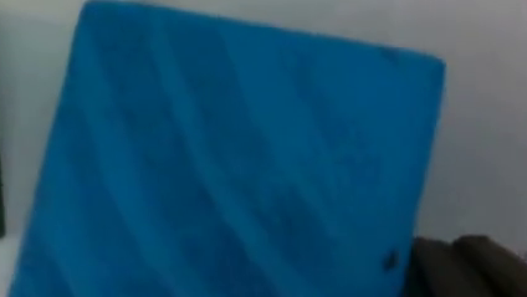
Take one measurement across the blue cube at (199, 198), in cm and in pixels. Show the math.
True size: about 4.9 cm
Endpoints: (41, 170), (412, 236)
Apparent size = sqrt((412 - 41)^2 + (236 - 170)^2) = 377 px
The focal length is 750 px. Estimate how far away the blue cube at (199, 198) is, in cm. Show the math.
Depth = focal length * true size / apparent size = 750 * 4.9 / 377 = 9.7 cm
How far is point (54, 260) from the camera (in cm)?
10.1
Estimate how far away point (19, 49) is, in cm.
16.1
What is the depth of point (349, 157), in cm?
9.8
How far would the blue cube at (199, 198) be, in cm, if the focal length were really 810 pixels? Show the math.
Depth = focal length * true size / apparent size = 810 * 4.9 / 377 = 10.5 cm
